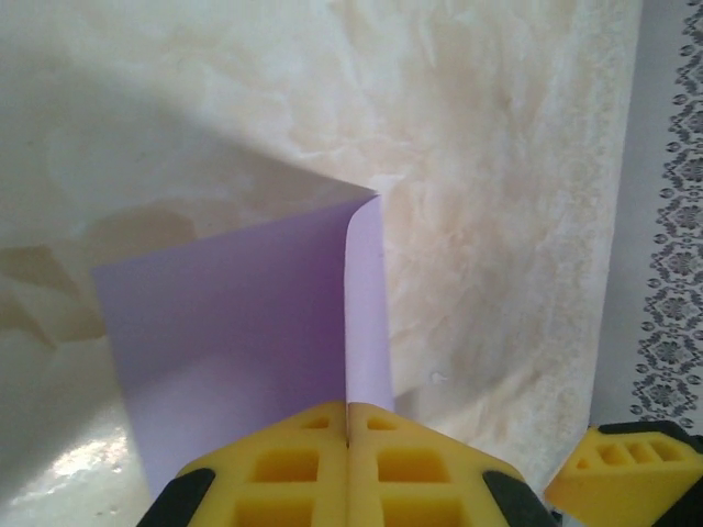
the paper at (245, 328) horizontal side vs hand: Left.
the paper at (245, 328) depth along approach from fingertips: 30 mm.
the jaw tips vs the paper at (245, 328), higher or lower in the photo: Lower.
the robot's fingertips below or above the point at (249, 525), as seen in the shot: Above.
